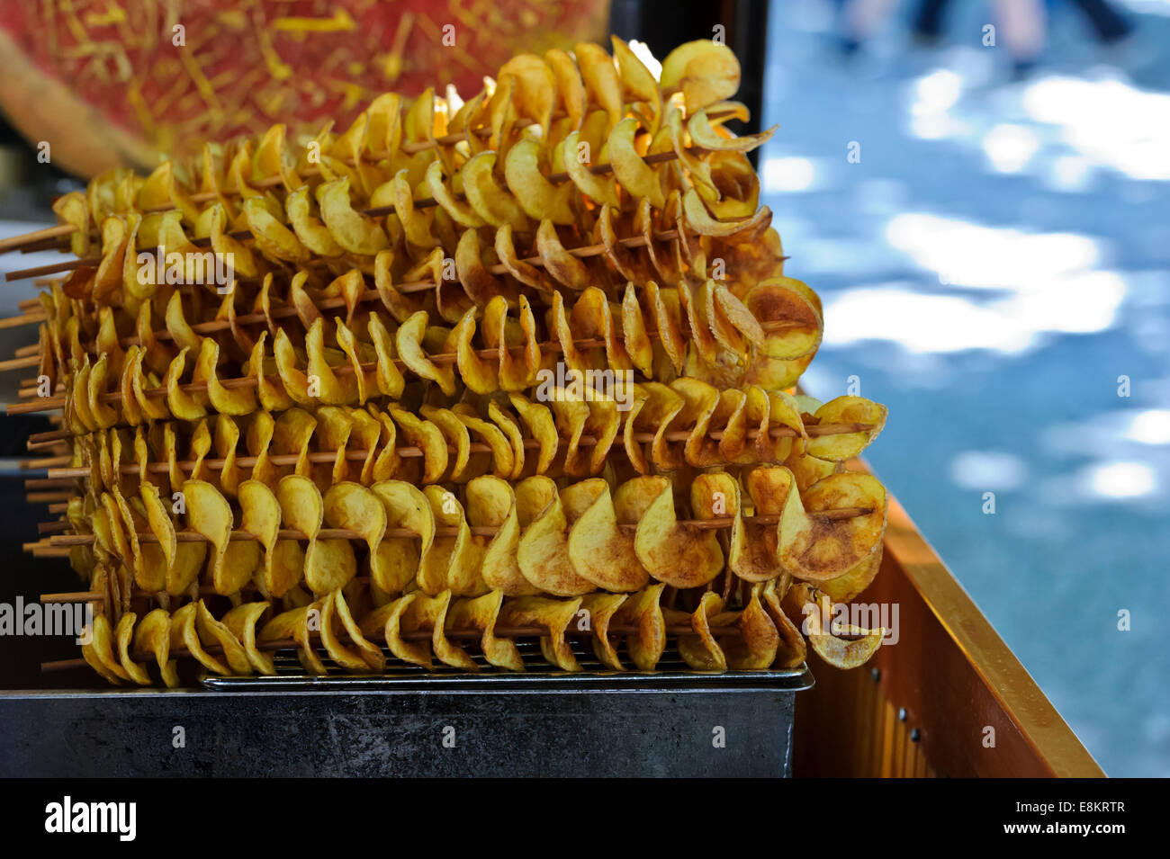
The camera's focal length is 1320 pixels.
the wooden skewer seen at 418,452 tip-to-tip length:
14.4 inches
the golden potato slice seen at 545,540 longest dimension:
2.0 inches
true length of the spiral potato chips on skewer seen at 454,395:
14.4 inches
